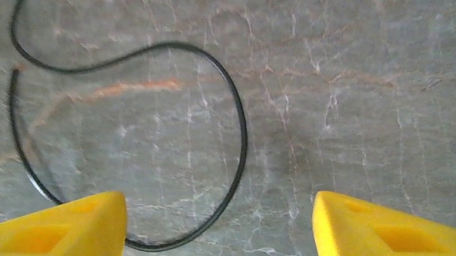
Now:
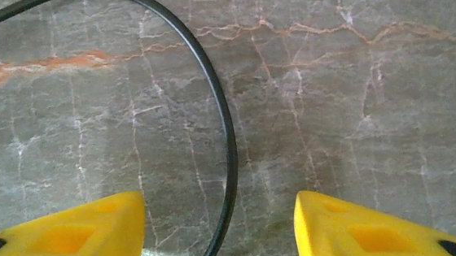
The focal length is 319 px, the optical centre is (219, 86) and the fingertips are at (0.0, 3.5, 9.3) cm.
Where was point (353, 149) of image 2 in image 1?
[319, 145]
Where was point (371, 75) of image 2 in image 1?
[330, 101]
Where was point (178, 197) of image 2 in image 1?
[210, 168]
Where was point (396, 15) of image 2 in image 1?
[346, 67]
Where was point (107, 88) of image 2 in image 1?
[177, 100]
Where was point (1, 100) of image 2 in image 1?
[117, 103]
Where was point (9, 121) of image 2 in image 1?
[119, 115]
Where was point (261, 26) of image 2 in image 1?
[266, 70]
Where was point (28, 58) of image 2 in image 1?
[135, 81]
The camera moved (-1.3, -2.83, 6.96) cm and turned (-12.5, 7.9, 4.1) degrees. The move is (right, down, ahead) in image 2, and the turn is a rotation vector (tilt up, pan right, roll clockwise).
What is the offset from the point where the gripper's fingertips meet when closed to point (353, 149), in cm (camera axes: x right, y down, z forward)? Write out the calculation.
Same point in image 1: (319, 145)
Lens distortion: small
Corrected for the turn = (319, 145) rotated by (12.5, -7.9, -4.1) degrees = (273, 69)
Shift in x = 273 − 353 = -80 px
Pixels from centre = 273 − 219 = 54 px
Depth = (focal length × move right − pixels from centre × move ahead) / shift = (319 × (-1.3) − 54 × 6.96) / (-80) = (-414.7 − 375.84) / (-80) = -790.54 / (-80) = 9.9 cm
Right of the camera = (x − centre x) × depth / focal length = (353 − 219) × 9.9 / 319 = 4.2 cm
Down from the camera = (y − centre y) × depth / focal length = (149 − 86) × 9.9 / 319 = 2.0 cm
Offset = (right, down, depth) − fingertips = (4.2, 2.0, 9.9) − (0.0, 3.5, 9.3) = (4.2, -1.5, 0.6) cm
Between the fingers? maybe
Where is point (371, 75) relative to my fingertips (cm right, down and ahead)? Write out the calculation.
Same point in image 1: (330, 101)
Lens distortion: small
Corrected for the turn = (330, 101) rotated by (12.5, -7.9, -4.1) degrees = (282, 25)
Shift in x = 282 − 371 = -89 px
Pixels from centre = 282 − 219 = 63 px
Depth = (focal length × move right − pixels from centre × move ahead) / shift = (319 × (-1.3) − 63 × 6.96) / (-89) = (-414.7 − 438.48) / (-89) = -853.18 / (-89) = 9.6 cm
Right of the camera = (x − centre x) × depth / focal length = (371 − 219) × 9.6 / 319 = 4.6 cm
Down from the camera = (y − centre y) × depth / focal length = (75 − 86) × 9.6 / 319 = -0.3 cm
Offset = (right, down, depth) − fingertips = (4.6, -0.3, 9.6) − (0.0, 3.5, 9.3) = (4.6, -3.8, 0.3) cm
Between the fingers? no
